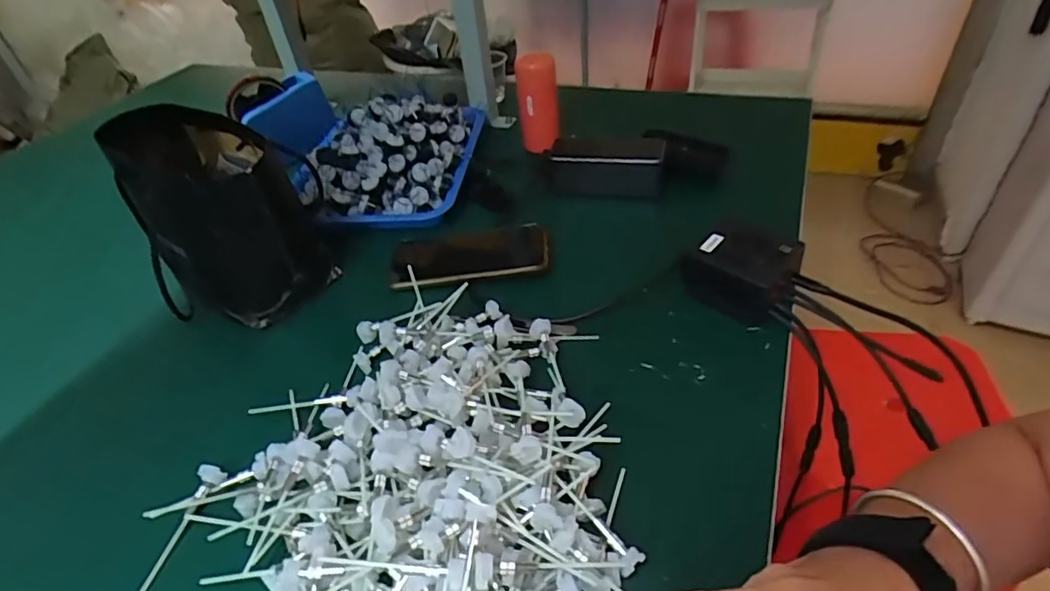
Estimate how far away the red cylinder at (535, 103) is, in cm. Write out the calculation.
Edge pixels: (533, 52), (541, 154)
True span: about 12.8 cm
Apparent span = sqrt((541 - 533)^2 + (154 - 52)^2) = 102 px
Focal length: about 560 px
Distance from the camera = focal length * true span / apparent span = 560 * 12.8 / 102 = 70.3 cm
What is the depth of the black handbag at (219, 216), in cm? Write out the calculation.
Edge pixels: (164, 104), (262, 328)
True span: about 23.7 cm
Apparent span = sqrt((262 - 164)^2 + (328 - 104)^2) = 244 px
Distance from the camera = focal length * true span / apparent span = 560 * 23.7 / 244 = 54.4 cm
